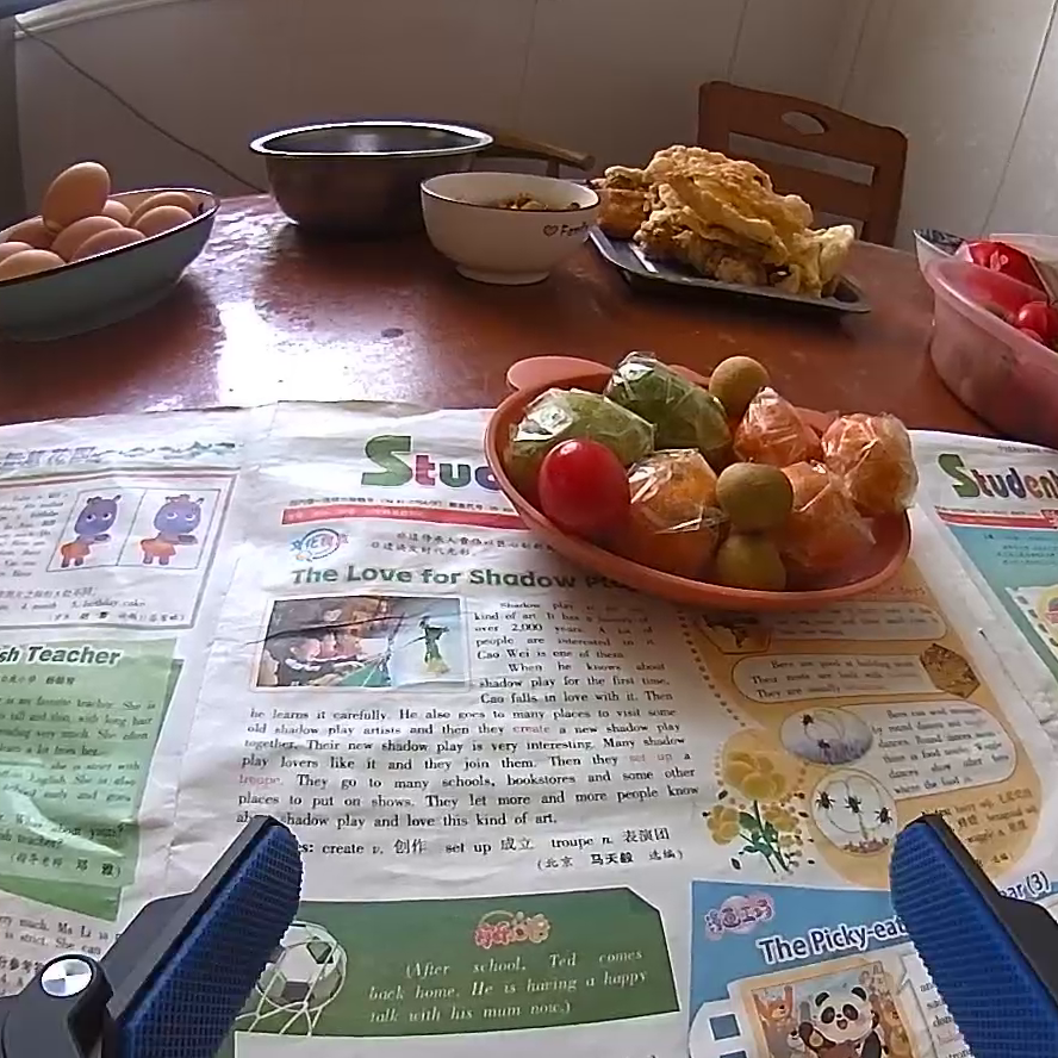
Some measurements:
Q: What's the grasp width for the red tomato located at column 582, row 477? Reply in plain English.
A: I'd estimate 0.027 metres.
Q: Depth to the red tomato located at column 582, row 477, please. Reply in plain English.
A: 0.211 metres or so.
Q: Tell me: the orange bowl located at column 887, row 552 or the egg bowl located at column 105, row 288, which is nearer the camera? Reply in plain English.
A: The closer one is the orange bowl.
